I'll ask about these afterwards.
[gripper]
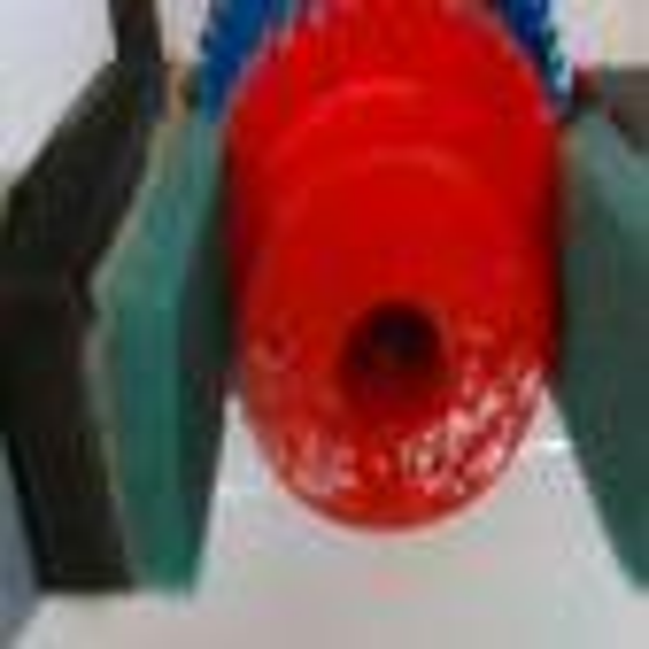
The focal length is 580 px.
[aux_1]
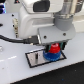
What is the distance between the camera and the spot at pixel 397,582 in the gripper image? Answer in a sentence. The distance from the camera to the spot at pixel 397,582 in the gripper image is 0.372m.
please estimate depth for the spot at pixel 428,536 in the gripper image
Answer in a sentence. The distance between the lens and the spot at pixel 428,536 in the gripper image is 0.368m.
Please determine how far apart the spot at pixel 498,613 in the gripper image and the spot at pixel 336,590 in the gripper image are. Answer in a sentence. The distance from the spot at pixel 498,613 in the gripper image to the spot at pixel 336,590 in the gripper image is 0.119m.
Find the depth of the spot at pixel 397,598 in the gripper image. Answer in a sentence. Measured from the camera, the spot at pixel 397,598 in the gripper image is 0.375m away.
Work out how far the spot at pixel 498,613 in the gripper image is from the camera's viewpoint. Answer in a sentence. The distance between the camera and the spot at pixel 498,613 in the gripper image comes out to 0.378m.
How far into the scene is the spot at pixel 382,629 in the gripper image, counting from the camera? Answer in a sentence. The distance between the camera and the spot at pixel 382,629 in the gripper image comes out to 0.383m.
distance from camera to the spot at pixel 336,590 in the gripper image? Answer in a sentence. The distance between the camera and the spot at pixel 336,590 in the gripper image comes out to 0.374m.
